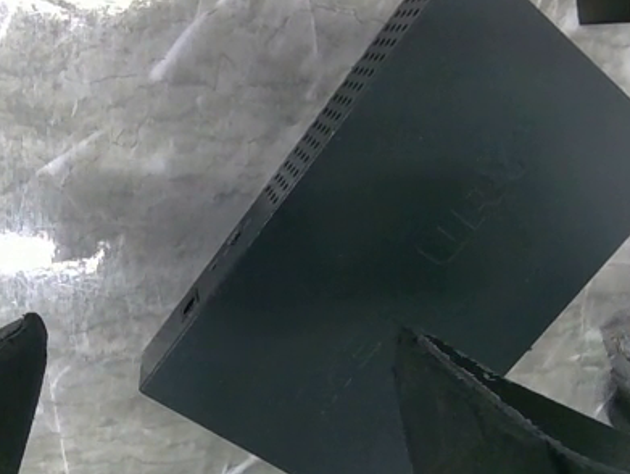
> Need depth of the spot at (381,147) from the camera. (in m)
0.185 metres
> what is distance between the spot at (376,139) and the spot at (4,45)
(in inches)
4.4 inches
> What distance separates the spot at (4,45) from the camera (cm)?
17.6 centimetres
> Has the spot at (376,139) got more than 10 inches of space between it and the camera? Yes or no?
No
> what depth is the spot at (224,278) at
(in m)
0.186 metres
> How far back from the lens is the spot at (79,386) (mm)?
212 millimetres
